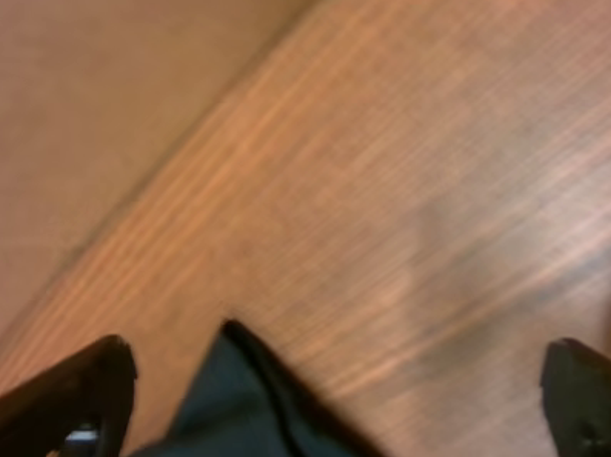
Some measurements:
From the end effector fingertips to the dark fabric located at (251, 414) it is 16.8 cm.
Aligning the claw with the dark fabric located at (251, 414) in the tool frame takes 4.2 cm left and 13.0 cm down.
